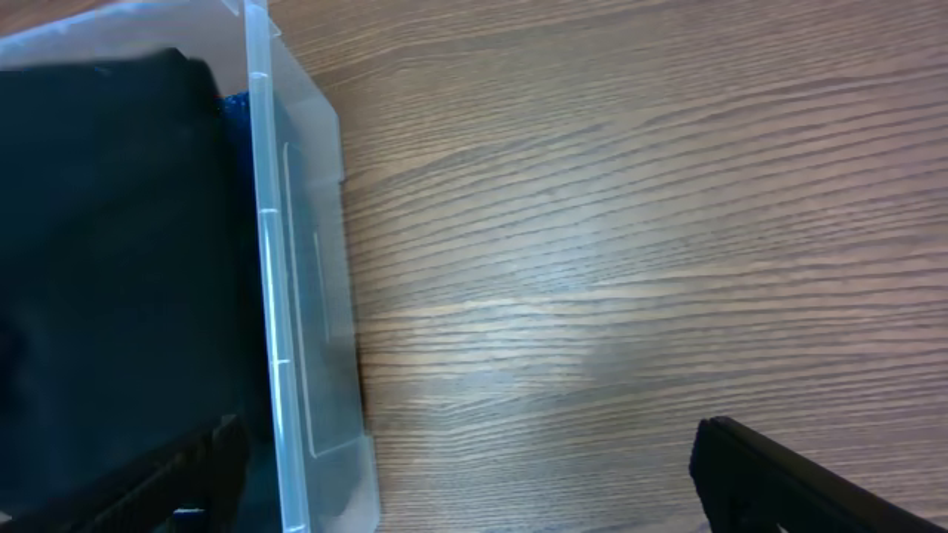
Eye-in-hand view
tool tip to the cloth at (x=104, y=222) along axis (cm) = 19
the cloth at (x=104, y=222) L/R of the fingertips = left
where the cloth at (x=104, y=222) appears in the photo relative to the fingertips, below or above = above
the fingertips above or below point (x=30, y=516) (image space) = above
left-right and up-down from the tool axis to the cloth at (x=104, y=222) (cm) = 22 left, then 2 down
